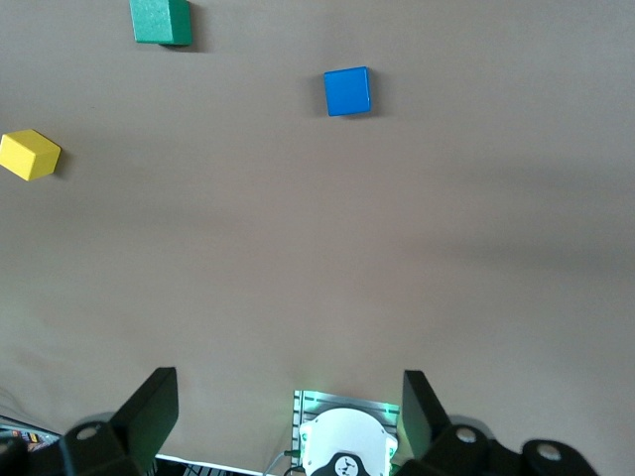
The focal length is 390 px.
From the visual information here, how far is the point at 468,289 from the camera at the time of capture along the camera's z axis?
57.8 centimetres

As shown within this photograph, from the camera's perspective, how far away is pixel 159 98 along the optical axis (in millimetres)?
528

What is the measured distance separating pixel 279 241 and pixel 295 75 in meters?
0.238

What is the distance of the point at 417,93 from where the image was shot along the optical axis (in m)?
0.479

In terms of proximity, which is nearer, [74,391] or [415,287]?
[415,287]

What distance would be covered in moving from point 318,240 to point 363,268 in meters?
0.081

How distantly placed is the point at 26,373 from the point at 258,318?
56.0 cm

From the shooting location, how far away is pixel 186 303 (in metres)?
0.668

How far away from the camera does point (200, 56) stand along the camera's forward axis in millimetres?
497

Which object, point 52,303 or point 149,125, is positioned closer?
point 149,125

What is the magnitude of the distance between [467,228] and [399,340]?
0.220 m

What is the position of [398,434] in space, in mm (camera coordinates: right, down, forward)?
(148, 370, 722)

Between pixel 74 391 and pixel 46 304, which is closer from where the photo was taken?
pixel 46 304

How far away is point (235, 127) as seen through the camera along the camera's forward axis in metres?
0.529

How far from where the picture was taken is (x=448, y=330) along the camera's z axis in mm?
613

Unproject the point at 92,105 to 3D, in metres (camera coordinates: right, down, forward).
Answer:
(-0.326, -0.192, 0.545)

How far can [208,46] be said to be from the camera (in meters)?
0.491
